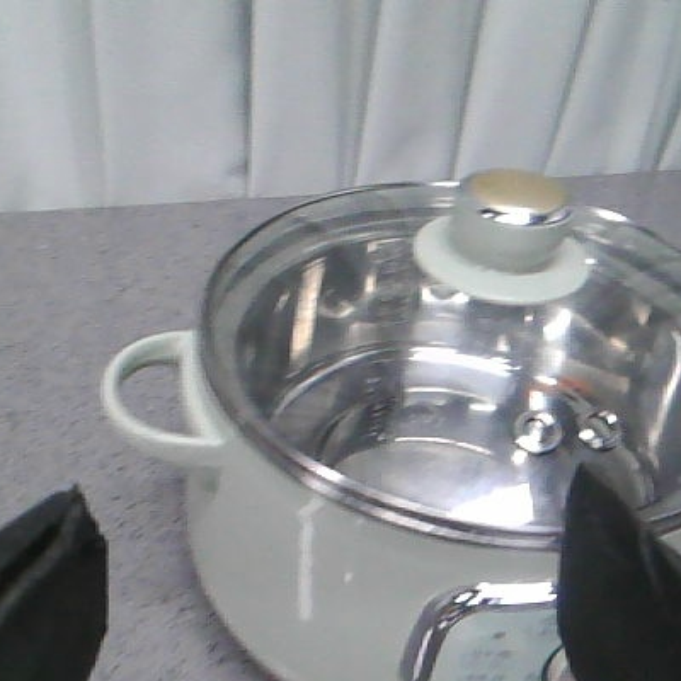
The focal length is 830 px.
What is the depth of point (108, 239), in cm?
64.4
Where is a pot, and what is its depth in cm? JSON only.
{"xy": [360, 506], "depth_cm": 26.6}
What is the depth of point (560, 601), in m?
0.115
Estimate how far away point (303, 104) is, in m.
0.675
